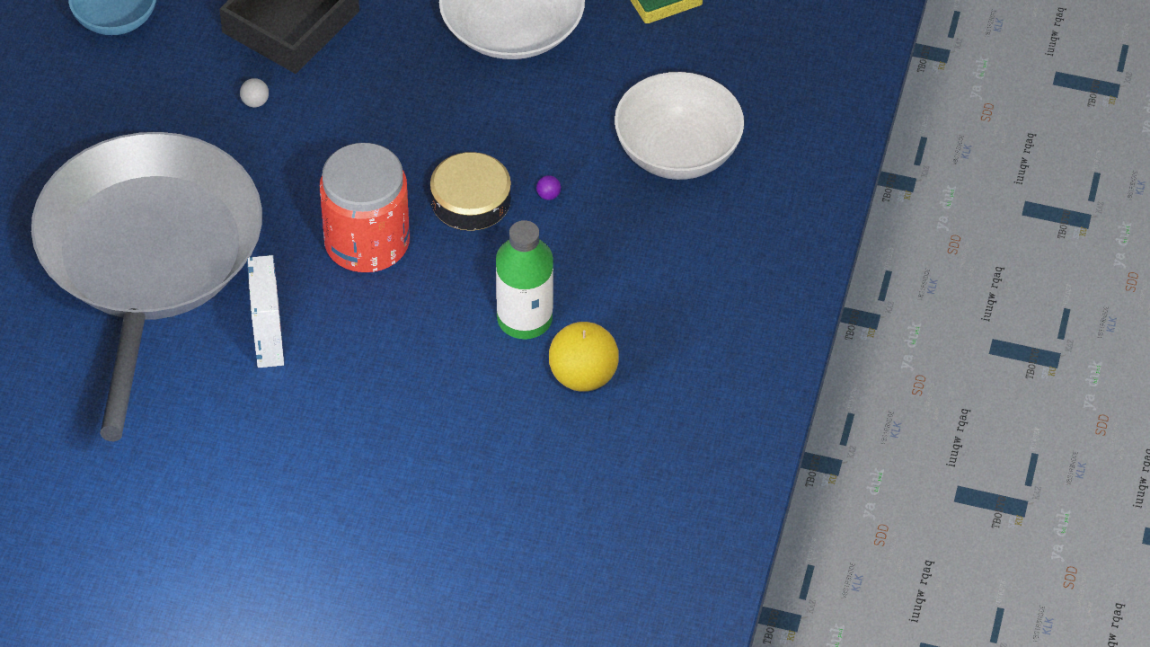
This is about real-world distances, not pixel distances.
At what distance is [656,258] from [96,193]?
60.0 cm

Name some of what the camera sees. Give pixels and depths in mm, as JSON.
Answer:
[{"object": "jar", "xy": [365, 208], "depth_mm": 3422}, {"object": "ball", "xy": [254, 93], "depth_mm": 3619}]

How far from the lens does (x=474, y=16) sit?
371.8cm

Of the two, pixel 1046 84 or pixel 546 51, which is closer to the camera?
pixel 546 51

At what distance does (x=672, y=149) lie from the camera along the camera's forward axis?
3607mm

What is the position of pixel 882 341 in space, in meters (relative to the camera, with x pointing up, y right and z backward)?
(-0.024, 0.408, -4.447)

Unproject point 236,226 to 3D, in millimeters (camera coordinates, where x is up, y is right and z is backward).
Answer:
(102, -357, -3539)

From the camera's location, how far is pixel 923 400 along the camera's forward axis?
172.87 inches

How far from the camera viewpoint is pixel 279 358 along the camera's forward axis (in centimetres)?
342.5

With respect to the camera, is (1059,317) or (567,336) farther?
(1059,317)

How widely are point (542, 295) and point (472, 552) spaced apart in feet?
0.932

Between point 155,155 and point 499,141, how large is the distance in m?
0.369

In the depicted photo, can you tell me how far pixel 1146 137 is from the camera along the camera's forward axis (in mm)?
4662

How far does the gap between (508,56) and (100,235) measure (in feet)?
1.585

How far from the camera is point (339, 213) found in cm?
343.4

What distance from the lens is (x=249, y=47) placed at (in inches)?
145.41

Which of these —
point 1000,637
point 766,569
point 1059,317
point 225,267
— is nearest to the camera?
point 766,569

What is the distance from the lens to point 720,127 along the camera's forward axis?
3.610 metres
